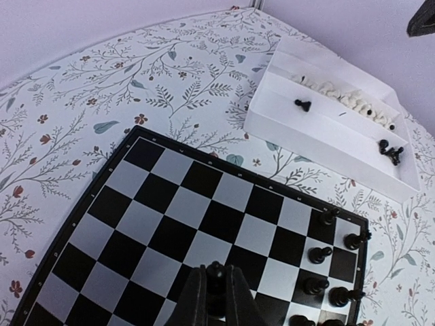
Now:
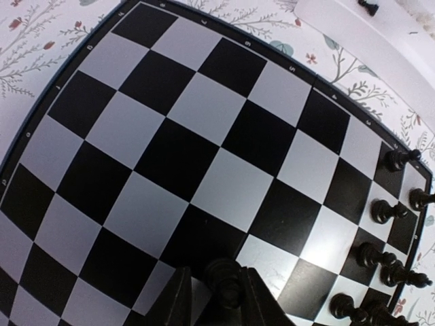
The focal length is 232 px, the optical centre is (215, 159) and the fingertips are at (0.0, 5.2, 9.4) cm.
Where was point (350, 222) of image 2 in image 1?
[292, 266]
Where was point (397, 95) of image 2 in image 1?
[330, 170]
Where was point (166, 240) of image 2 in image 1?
[169, 286]
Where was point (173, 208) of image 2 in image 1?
[173, 267]
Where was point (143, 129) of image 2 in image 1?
[151, 222]
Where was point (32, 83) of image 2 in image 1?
[68, 189]
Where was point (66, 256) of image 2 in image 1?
[104, 300]
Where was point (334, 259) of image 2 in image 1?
[284, 291]
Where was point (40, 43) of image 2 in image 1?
[69, 159]
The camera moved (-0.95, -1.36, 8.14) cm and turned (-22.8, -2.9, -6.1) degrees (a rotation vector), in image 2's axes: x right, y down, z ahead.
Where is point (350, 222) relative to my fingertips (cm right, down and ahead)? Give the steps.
Match in image 1: (292, 266)
Lens distortion: too large to triangulate
Estimated depth ≈ 11.8 cm
Right of the camera ≈ 8.0 cm
Down from the camera ≈ 3.7 cm
From the fingertips = (right, down, depth) − fingertips = (8.0, 3.7, 11.8) − (0.0, 5.2, 9.4) = (8.0, -1.5, 2.4) cm
Between the fingers? no
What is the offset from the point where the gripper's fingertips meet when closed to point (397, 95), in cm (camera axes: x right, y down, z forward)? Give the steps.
Match in image 1: (330, 170)
Lens distortion: too large to triangulate
Estimated depth ≈ 16.6 cm
Right of the camera ≈ 17.1 cm
Down from the camera ≈ -6.1 cm
From the fingertips = (right, down, depth) − fingertips = (17.1, -6.1, 16.6) − (0.0, 5.2, 9.4) = (17.1, -11.3, 7.2) cm
Between the fingers? no
